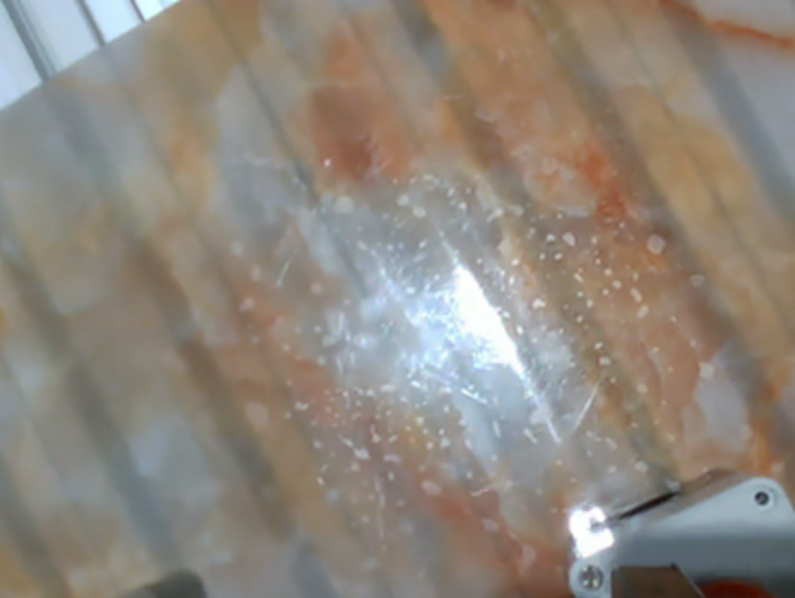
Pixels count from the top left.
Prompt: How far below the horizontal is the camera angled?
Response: 79 degrees

